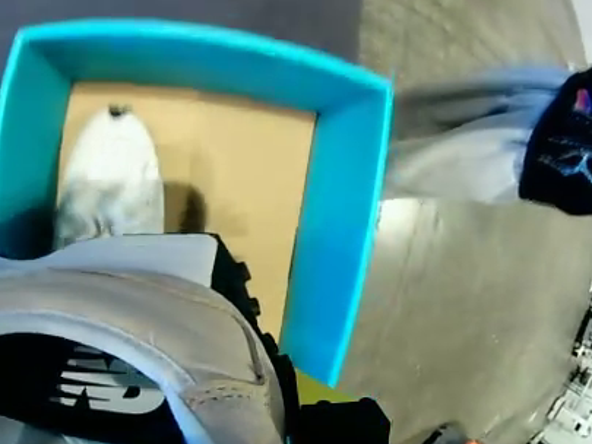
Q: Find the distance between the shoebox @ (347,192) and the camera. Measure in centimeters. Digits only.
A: 27.9
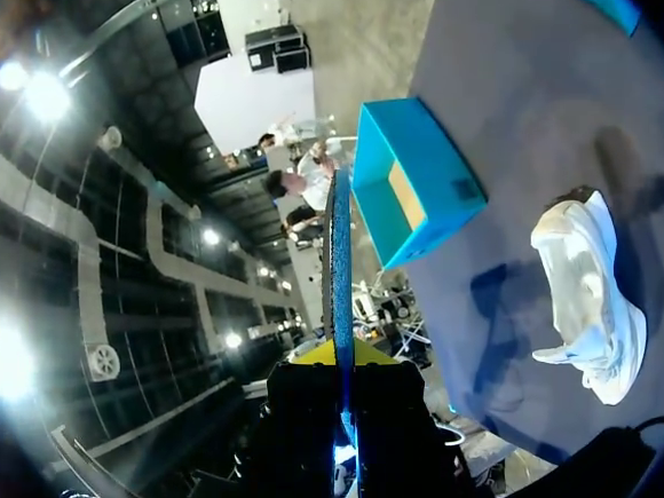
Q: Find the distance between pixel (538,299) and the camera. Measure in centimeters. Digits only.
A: 29.2
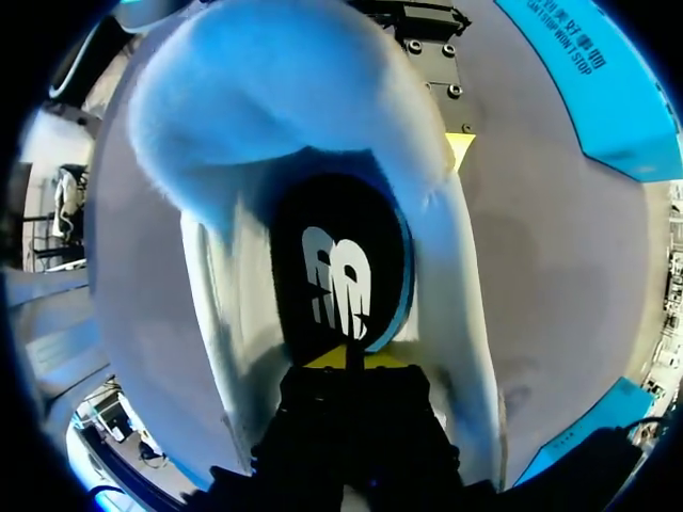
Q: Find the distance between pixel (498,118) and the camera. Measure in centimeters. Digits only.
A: 12.1
